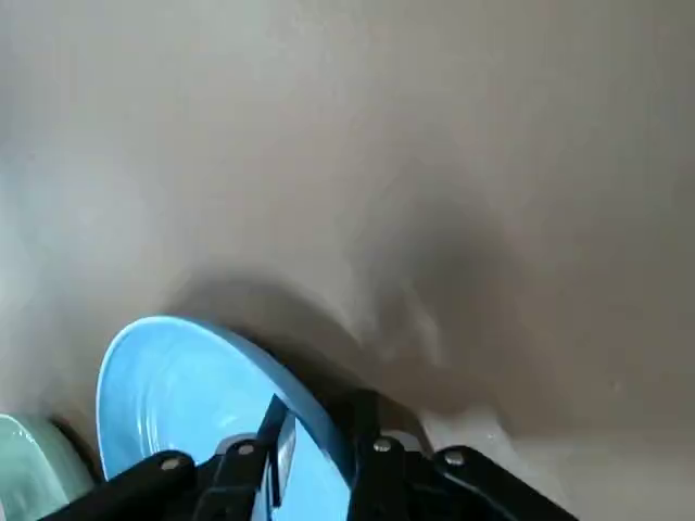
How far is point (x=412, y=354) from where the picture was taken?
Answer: 0.142 meters
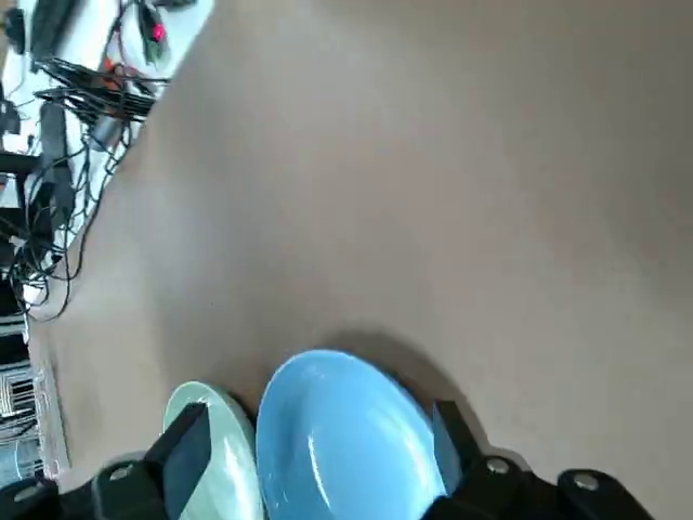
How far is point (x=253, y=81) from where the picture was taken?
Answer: 0.396 meters
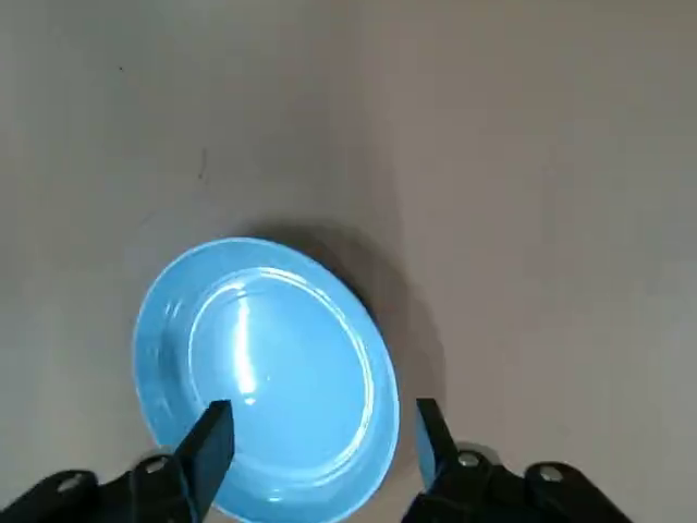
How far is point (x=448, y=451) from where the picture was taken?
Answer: 0.108 meters
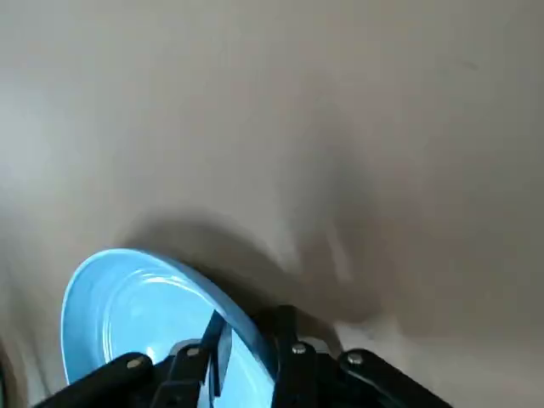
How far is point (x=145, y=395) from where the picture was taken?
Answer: 0.080 meters
